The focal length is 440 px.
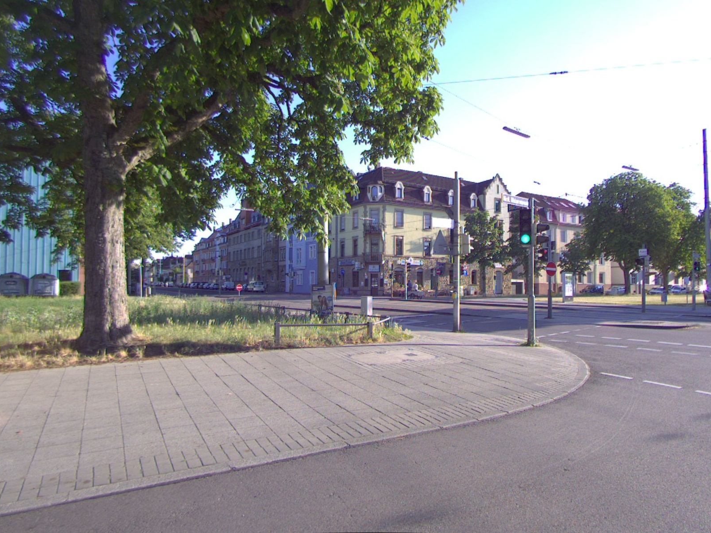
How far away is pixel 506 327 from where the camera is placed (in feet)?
45.6

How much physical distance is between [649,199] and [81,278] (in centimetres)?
6205

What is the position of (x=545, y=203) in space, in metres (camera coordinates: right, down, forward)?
(31.73, -10.14, 71.83)

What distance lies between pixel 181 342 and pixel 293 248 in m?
66.0

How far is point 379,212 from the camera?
55.2 metres

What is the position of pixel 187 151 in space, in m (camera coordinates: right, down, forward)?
(-3.42, -2.26, 9.15)

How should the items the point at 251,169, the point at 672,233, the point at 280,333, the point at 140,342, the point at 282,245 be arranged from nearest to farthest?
the point at 140,342 → the point at 280,333 → the point at 251,169 → the point at 672,233 → the point at 282,245

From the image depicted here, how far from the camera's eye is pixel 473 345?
892cm

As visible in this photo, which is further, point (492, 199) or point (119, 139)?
point (492, 199)

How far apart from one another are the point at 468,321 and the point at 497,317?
169cm

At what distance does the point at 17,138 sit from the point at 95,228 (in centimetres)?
599

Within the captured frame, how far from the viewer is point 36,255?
39271 mm

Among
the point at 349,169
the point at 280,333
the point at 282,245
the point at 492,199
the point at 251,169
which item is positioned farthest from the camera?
the point at 282,245

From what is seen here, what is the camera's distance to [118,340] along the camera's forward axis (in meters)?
7.41

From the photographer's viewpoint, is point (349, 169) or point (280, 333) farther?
point (349, 169)

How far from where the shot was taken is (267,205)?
1188cm

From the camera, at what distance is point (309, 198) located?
9766mm

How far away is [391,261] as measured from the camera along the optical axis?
5569 centimetres

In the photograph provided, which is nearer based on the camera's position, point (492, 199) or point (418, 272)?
point (418, 272)

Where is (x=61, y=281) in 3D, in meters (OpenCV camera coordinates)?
(-21.45, 1.05, 33.08)

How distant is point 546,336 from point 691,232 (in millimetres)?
59504

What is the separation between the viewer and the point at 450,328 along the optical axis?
13.0 m

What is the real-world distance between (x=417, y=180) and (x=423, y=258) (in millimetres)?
10562
